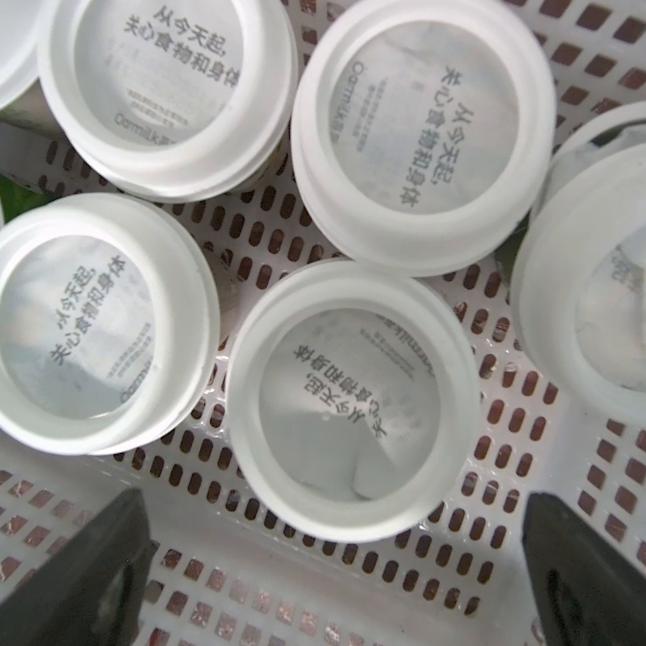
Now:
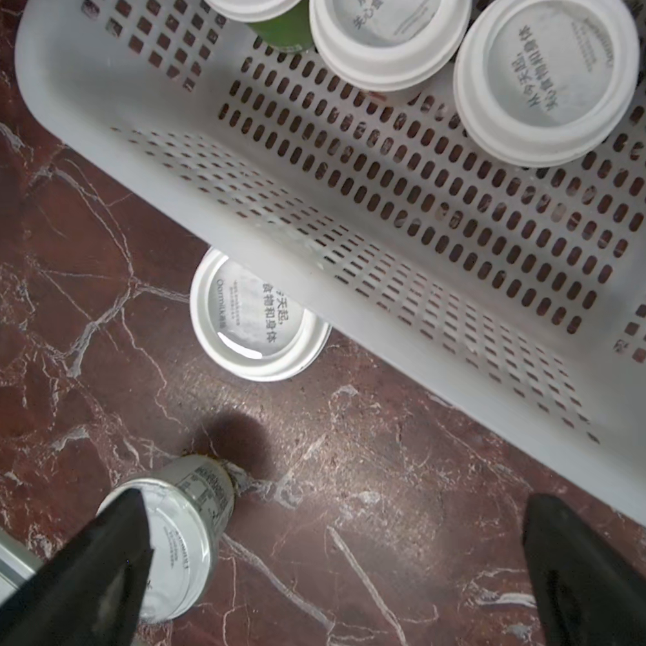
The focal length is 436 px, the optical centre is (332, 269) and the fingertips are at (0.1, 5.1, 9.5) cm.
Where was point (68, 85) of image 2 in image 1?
out of view
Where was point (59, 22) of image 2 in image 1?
out of view
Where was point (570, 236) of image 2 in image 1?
[447, 494]
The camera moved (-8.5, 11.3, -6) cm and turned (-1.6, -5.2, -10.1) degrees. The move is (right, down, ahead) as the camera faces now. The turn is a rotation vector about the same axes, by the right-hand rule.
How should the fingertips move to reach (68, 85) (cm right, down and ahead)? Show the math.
Same point in image 1: out of view, so can't triangulate
Depth by eye ≈ 20.0 cm
Right of the camera ≈ -12.1 cm
Down from the camera ≈ -7.9 cm
Offset = (right, down, depth) − fingertips = (-12.1, -7.9, 20.0) − (0.1, 5.1, 9.5) = (-12.2, -13.0, 10.5) cm
Would closing now pinch that exact spot? no
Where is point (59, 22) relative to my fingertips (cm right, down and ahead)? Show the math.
Same point in image 1: out of view, so can't triangulate
Depth by eye ≈ 19.7 cm
Right of the camera ≈ -12.4 cm
Down from the camera ≈ -10.4 cm
Offset = (right, down, depth) − fingertips = (-12.4, -10.4, 19.7) − (0.1, 5.1, 9.5) = (-12.5, -15.5, 10.2) cm
Would closing now pinch that exact spot? no
